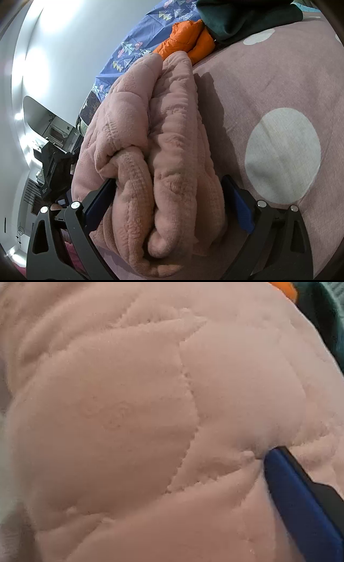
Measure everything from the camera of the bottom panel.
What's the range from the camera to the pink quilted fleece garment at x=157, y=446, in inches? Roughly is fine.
Estimated at 4 in.

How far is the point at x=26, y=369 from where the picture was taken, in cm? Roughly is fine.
About 12 cm from the camera.

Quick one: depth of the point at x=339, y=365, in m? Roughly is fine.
Somewhere near 0.45 m.

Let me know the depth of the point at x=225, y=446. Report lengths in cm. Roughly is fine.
That's 10 cm.

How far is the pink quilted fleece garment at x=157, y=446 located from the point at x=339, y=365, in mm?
That's roughly 447 mm.

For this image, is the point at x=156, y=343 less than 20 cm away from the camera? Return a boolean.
true

